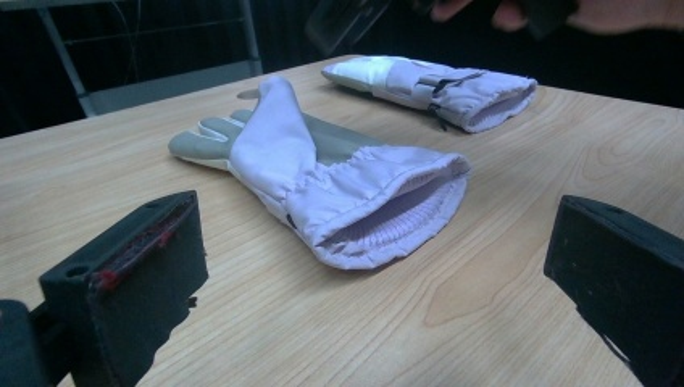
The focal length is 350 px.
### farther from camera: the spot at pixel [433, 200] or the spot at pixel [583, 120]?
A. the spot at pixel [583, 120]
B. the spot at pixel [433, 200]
A.

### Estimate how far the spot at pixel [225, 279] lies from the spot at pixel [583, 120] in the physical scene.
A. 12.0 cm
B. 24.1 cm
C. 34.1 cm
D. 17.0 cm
C.

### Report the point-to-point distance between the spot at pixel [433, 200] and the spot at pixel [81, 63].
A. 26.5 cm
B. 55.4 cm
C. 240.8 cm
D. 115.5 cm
D.

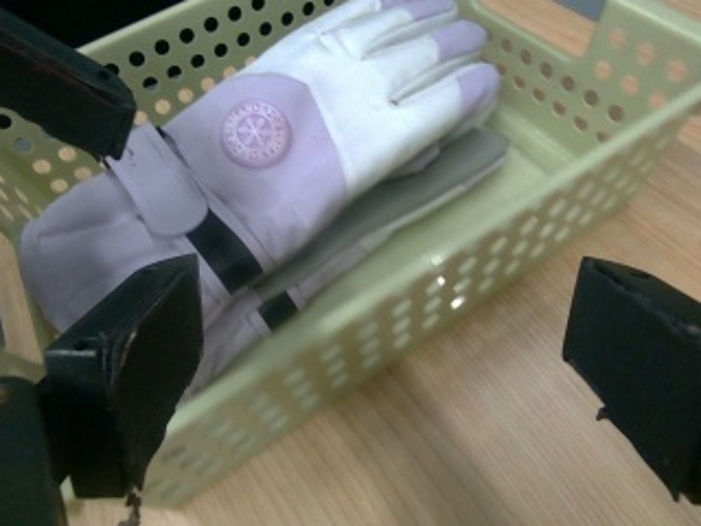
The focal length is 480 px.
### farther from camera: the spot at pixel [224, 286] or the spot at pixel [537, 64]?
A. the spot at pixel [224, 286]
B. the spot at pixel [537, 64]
B.

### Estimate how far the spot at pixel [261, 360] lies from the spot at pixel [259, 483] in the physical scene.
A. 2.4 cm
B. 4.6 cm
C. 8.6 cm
C.

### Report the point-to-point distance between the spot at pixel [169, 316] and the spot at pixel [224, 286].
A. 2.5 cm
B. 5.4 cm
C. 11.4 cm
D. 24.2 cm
C.

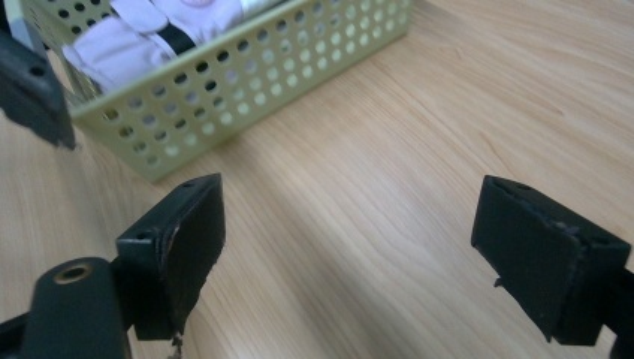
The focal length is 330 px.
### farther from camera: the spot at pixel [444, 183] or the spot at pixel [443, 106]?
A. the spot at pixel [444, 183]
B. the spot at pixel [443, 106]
B.

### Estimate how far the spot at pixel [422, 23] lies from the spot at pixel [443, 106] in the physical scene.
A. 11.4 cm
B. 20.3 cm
A.

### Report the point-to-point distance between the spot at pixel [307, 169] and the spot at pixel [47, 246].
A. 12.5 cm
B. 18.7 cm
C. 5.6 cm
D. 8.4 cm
B.

